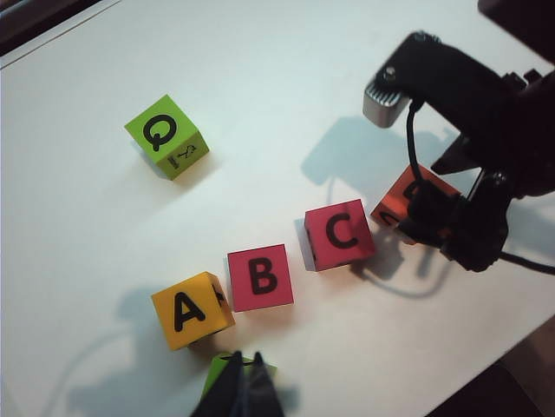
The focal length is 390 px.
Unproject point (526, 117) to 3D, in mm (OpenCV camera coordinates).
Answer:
(130, -49, 213)

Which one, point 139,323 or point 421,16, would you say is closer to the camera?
point 139,323

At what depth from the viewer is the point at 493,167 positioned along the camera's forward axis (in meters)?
0.24

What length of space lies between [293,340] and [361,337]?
63 mm

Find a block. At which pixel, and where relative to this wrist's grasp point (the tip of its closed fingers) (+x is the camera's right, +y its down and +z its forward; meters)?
(192, 309), offset (-0.069, 0.046, 0.235)

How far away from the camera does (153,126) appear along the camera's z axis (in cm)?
37.4

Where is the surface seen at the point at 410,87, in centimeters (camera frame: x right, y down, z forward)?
(7.7, -7.5, 24.2)

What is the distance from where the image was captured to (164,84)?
1.448 ft

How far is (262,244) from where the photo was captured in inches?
15.48

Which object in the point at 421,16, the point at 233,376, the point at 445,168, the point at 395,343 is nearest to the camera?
the point at 233,376

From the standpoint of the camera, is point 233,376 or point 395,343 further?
point 395,343

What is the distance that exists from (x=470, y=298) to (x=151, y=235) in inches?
12.47

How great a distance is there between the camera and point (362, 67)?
0.44m

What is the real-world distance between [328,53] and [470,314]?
1.014 ft

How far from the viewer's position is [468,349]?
14.28 inches

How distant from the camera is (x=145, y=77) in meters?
0.44

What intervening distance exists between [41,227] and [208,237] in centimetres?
17.3

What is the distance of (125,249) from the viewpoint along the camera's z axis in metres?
0.40
